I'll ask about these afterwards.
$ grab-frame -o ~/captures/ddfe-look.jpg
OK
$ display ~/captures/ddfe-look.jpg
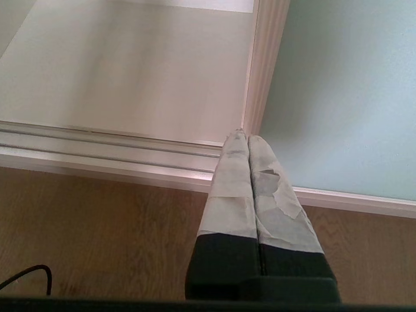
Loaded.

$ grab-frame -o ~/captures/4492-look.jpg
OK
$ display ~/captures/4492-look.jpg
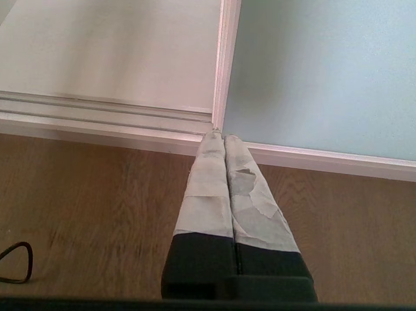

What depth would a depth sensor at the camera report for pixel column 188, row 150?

76.1 cm

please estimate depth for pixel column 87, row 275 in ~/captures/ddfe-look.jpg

64.6 cm

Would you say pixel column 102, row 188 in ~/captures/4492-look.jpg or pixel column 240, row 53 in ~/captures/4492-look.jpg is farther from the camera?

pixel column 102, row 188 in ~/captures/4492-look.jpg

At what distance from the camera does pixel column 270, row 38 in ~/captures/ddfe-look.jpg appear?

25.6 cm

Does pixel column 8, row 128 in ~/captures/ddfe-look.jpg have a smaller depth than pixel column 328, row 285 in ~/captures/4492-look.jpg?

no

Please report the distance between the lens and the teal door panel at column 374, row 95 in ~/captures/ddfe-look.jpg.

31.6 cm

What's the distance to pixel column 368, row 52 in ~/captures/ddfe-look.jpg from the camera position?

26.0 cm

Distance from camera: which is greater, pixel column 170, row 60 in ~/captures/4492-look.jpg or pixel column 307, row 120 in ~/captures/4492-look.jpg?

pixel column 170, row 60 in ~/captures/4492-look.jpg

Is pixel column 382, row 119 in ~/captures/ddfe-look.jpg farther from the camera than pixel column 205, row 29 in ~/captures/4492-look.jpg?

no

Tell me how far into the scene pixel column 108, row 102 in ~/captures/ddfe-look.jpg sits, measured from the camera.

75.6 cm

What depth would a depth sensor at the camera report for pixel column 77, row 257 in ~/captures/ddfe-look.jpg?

66.3 cm

